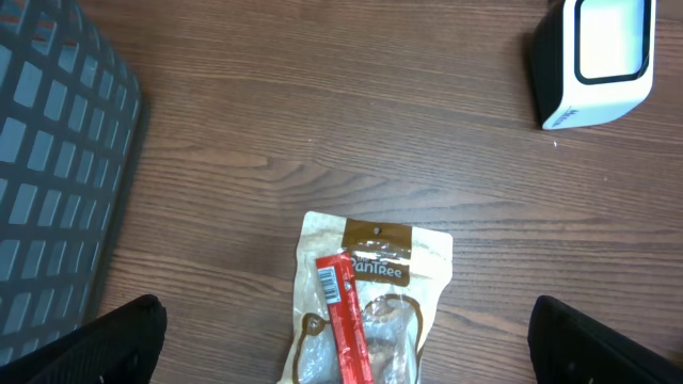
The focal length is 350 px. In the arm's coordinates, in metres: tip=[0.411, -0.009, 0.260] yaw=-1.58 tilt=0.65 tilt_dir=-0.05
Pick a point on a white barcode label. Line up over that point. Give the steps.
White barcode label: pixel (326, 272)
Spot straight below the gripper: (333, 278)
Gap right in the picture ≈ -0.007 m
Gap up in the picture ≈ 0.005 m
Picture right, in the arm's axes = (cos(yaw), sin(yaw)) = (cos(-1.58), sin(-1.58)) = (-0.009, -1.000)
Picture up, in the arm's axes = (-sin(yaw), cos(yaw)) = (1.000, -0.009)
Move = gap right × picture right + gap up × picture up = -0.007 × (-0.009, -1.000) + 0.005 × (1.000, -0.009) = (0.005, 0.007) m
Target = tip + move = (0.411, -0.009) + (0.005, 0.007) = (0.416, -0.002) m
Distance to move = √(0.005² + 0.007²) = 0.009 m
Already lined up (within 0.02 m)? 0.009 < 0.02, so yes
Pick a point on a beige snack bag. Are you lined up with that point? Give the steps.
Beige snack bag: pixel (401, 254)
Spot straight below the gripper: (333, 278)
Gap right in the picture ≈ 0.068 m
Gap up in the picture ≈ 0.023 m
Picture right, in the arm's axes = (cos(yaw), sin(yaw)) = (cos(-1.58), sin(-1.58)) = (-0.009, -1.000)
Picture up, in the arm's axes = (-sin(yaw), cos(yaw)) = (1.000, -0.009)
Move = gap right × picture right + gap up × picture up = 0.068 × (-0.009, -1.000) + 0.023 × (1.000, -0.009) = (0.022, -0.068) m
Target = tip + move = (0.411, -0.009) + (0.022, -0.068) = (0.433, -0.077) m
Distance to move = √(0.022² + (-0.068)²) = 0.071 m
Lined up (within 0.02 m)? 0.071 ≥ 0.02, so no
